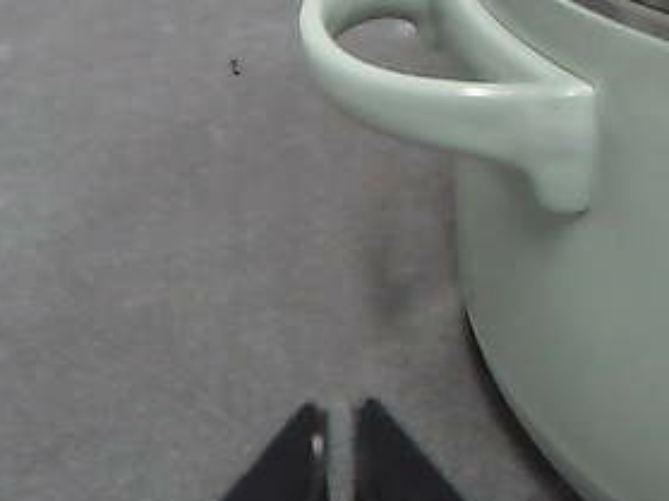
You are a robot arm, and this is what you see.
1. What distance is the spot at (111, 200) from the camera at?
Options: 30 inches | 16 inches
16 inches
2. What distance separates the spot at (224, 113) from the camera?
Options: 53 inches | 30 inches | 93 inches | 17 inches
17 inches
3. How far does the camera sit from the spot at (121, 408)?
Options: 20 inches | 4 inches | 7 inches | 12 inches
12 inches
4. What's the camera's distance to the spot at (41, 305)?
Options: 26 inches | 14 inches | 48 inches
14 inches
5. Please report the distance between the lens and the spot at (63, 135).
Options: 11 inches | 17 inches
17 inches
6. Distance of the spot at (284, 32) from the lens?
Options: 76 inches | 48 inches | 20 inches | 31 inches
20 inches
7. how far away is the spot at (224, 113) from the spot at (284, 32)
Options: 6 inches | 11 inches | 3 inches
3 inches
